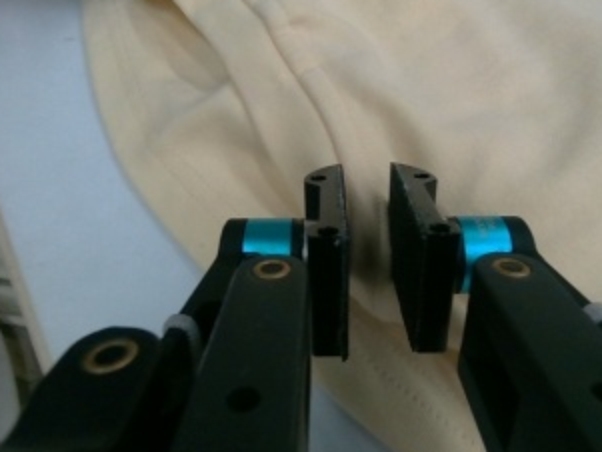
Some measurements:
What's the camera's distance to the spot at <117, 309>?
=> 12.3 centimetres
From where this photo was taken, how far away is the spot at <261, 59>?
=> 15.4 centimetres
Of the two, the spot at <187, 45> and the spot at <189, 253>, which one is farther back?
=> the spot at <187, 45>
Any idea how far the spot at <117, 309> is from the spot at <189, 253>?
=> 2.4 centimetres
Find the depth of the spot at <221, 213>.
=> 12.7 centimetres
Which is farther from the spot the photo was taken from, the spot at <479, 243> or the spot at <179, 65>?
=> the spot at <179, 65>
